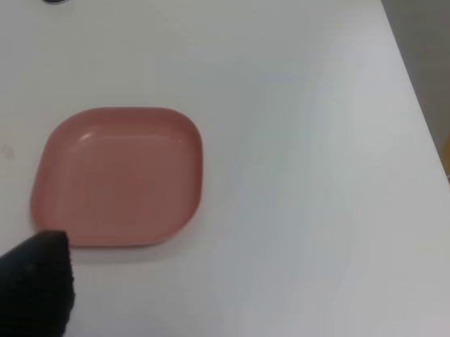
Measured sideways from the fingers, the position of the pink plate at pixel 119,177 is 11.5 centimeters left.
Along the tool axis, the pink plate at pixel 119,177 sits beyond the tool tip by 28.4 centimeters.
